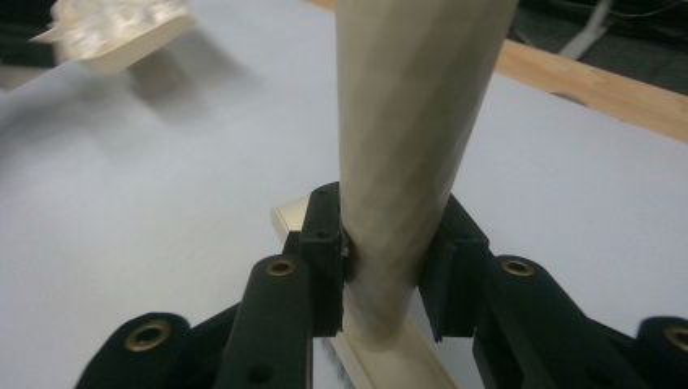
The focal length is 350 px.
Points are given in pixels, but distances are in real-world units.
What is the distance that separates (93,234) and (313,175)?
18.1cm

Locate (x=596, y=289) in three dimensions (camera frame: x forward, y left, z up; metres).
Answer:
(0.225, -0.162, -0.061)

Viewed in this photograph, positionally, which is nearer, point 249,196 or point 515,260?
point 515,260

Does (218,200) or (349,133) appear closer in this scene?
(349,133)

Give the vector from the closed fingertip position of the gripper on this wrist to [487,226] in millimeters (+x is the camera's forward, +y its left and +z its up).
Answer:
(145, -96, -17)

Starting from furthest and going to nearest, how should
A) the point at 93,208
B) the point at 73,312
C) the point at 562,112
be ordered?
the point at 562,112, the point at 93,208, the point at 73,312

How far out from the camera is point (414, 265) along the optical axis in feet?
0.284

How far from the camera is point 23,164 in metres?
0.332

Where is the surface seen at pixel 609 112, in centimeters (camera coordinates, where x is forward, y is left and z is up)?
(34.4, -26.2, 8.0)

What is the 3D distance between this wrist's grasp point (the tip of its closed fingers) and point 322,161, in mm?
199

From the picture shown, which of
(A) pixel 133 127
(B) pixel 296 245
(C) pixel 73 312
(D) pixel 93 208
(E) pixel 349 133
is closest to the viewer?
(E) pixel 349 133

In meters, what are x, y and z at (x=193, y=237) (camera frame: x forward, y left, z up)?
(0.268, 0.114, -0.033)

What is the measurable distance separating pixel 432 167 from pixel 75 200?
0.342m

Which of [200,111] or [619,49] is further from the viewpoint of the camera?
[619,49]

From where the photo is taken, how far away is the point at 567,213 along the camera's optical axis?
10.22 inches

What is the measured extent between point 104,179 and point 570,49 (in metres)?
1.653

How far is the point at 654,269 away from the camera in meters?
0.230

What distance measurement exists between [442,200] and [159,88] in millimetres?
404

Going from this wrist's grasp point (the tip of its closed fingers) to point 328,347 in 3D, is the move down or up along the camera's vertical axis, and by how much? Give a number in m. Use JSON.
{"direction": "down", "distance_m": 0.085}

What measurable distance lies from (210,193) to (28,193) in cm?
16.8

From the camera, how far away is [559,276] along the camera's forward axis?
0.759 ft

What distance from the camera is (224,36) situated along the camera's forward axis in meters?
0.446

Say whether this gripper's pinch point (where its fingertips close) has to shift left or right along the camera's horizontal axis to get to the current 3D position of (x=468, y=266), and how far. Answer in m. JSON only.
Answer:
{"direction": "right", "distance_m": 0.018}

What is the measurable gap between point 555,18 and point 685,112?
5.202ft

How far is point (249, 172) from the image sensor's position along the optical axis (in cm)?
30.4

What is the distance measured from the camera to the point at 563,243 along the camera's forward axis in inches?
9.65

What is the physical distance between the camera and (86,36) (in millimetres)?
314
